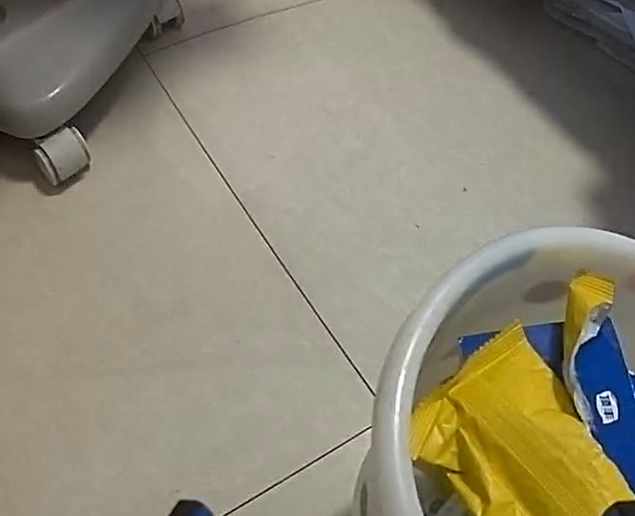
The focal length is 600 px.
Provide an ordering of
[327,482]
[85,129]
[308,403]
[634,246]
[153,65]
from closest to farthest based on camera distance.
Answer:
[634,246] < [327,482] < [308,403] < [85,129] < [153,65]

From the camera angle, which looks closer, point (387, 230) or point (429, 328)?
point (429, 328)

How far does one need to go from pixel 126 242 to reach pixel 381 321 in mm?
275

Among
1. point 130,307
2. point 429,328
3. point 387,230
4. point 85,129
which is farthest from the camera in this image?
point 85,129

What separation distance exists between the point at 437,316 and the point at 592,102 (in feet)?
2.337

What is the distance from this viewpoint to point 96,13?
2.160ft

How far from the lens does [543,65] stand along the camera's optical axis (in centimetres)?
81.2

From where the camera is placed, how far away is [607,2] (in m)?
0.780

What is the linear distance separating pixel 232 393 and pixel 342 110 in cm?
37.9

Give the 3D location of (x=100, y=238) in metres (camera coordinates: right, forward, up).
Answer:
(-0.229, 0.601, 0.026)

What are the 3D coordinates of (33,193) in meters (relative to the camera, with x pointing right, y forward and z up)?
(-0.331, 0.635, 0.085)

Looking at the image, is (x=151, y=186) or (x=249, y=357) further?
(x=151, y=186)

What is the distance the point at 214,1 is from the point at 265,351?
59.6 centimetres

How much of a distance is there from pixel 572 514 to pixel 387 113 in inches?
23.70

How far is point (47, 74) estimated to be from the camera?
1.987ft

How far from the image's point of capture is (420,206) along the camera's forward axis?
64.0cm

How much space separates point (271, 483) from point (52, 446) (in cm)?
20.4

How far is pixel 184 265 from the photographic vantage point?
23.05 inches

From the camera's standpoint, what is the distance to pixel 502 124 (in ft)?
2.385

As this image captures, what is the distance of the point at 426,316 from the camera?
20.2 centimetres

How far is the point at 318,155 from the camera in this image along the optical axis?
0.675 meters

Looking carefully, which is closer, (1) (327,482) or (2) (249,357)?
(1) (327,482)

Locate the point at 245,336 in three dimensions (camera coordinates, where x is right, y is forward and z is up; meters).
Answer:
(-0.067, 0.545, -0.071)
